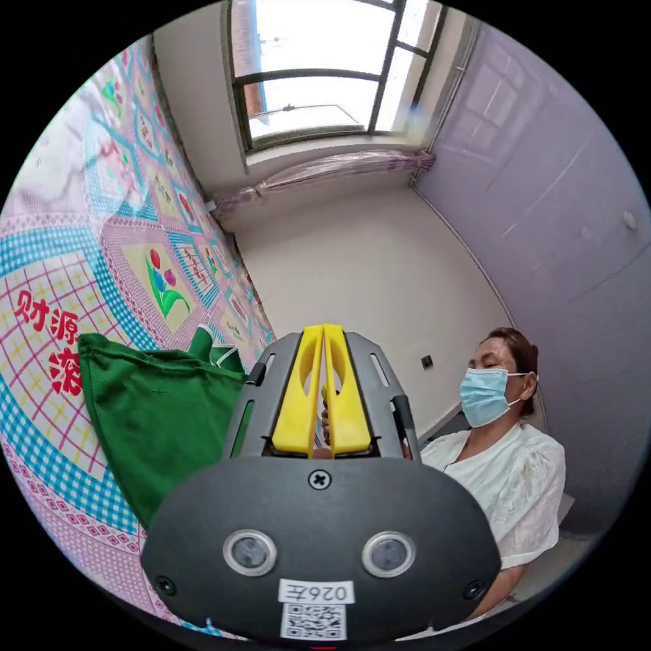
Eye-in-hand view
Input: Which sits in front relative to the camera, pixel (159, 342) or pixel (441, 299)?
1: pixel (159, 342)
2: pixel (441, 299)
Output: 1
Input: Say the depth of pixel (406, 263).
1: 2.0 m
2: 3.7 m
Output: 1
Input: depth check: pixel (326, 191) beyond pixel (418, 177)?
1: Yes
2: No
Output: 2
Input: What distance is pixel (414, 354) from the camera at?
1: 1.7 m
2: 2.5 m
Output: 1
Input: Need depth of pixel (403, 186) from the camera.
1: 1.1 m
2: 2.3 m
Output: 2
